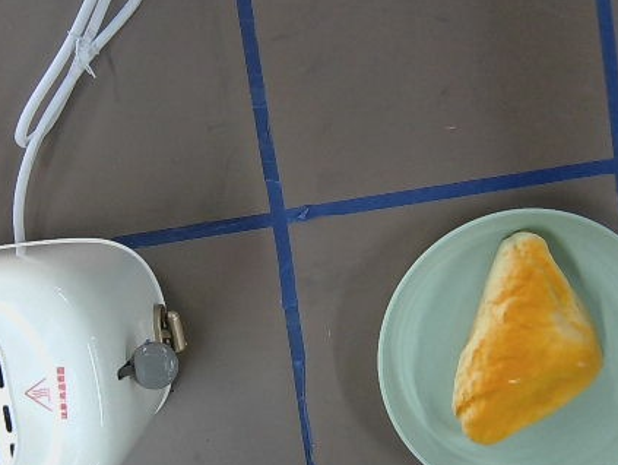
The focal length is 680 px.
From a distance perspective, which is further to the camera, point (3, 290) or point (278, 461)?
point (278, 461)

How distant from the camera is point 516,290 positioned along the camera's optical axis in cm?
44.3

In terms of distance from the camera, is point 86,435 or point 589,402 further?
point 589,402

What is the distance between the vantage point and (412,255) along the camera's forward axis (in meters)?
0.475

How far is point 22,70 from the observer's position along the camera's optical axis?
0.457 m

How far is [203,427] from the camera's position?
472 mm

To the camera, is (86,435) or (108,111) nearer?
(86,435)

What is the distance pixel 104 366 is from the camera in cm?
31.6

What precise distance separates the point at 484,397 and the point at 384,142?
0.598 feet

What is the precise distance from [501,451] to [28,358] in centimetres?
33.0

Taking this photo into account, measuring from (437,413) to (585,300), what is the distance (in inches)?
5.05

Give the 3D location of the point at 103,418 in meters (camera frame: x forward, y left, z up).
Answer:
(0.313, 0.098, -0.089)

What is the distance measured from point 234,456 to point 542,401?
0.704ft

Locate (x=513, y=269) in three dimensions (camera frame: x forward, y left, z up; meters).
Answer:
(0.449, -0.133, -0.025)

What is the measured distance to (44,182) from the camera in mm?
461

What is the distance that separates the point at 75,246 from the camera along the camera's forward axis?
0.427 meters

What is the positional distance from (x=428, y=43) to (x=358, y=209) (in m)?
0.121

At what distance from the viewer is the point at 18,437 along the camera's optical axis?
1.010 feet

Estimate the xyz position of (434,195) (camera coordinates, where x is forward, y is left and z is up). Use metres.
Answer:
(0.473, -0.086, 0.025)

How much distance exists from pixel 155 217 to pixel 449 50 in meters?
0.230

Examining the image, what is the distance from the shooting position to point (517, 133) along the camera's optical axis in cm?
47.4
